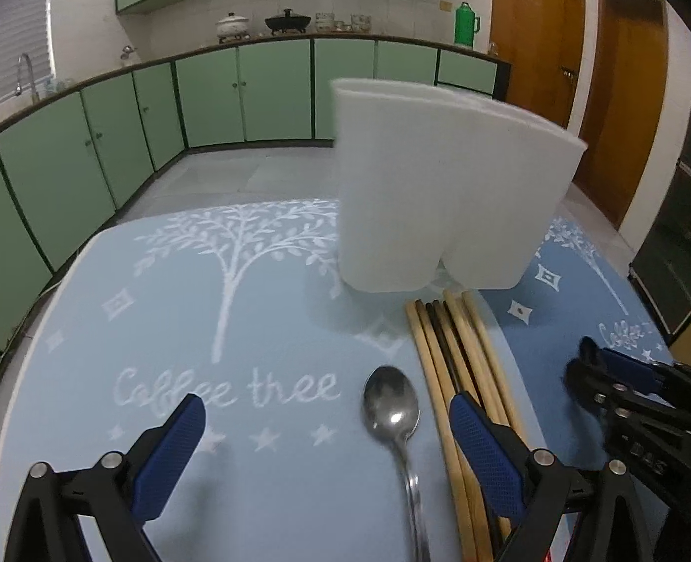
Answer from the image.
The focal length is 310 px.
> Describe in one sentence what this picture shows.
Black gripper fingers with blue pads reach over a blue tabletop decorated with white trees and stars, holding a metal spoon, a bunch of chopsticks and a white object, in a kitchen with curved green cabinets.
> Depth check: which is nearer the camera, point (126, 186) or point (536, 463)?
point (536, 463)
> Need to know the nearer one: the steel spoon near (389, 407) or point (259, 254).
the steel spoon near (389, 407)
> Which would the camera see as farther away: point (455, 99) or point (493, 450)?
point (455, 99)
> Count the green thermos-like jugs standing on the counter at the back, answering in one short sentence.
There is one green jug on the counter.
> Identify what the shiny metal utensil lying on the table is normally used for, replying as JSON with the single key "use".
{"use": "eating, scooping or stirring food and drinks"}
